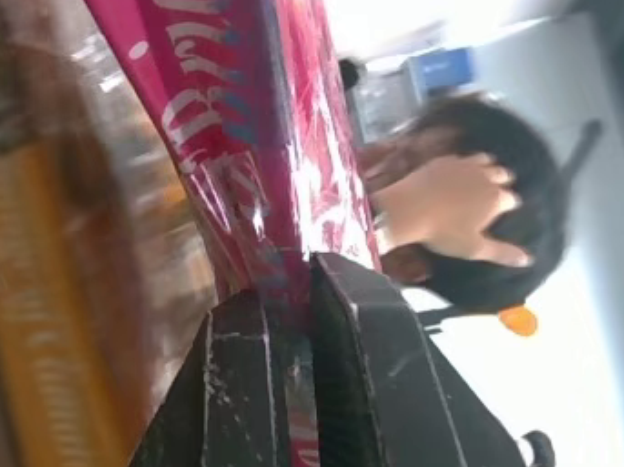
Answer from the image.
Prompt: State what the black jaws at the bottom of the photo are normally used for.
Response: Gripping and holding objects

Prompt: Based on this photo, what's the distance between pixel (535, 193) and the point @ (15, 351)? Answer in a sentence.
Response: Going straight from pixel (535, 193) to the point @ (15, 351) covers 83.0 cm.

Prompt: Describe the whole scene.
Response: Black gripper jaws hold a shiny pink package with pale lettering in front of the camera. To the left is a blurry orange item with lettering, next to some clear, glossy plastic. In the blurred, tilted background on the right, there is a dark-haired head with a hand resting on it, against pale surfaces.

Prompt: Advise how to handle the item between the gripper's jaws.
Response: Hold it firmly enough that the glossy wrapping doesn't slip, but gently enough not to crush or tear it.

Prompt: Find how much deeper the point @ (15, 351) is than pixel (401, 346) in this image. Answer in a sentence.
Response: The difference in camera distance, the point @ (15, 351) minus pixel (401, 346), is 8.7 cm.

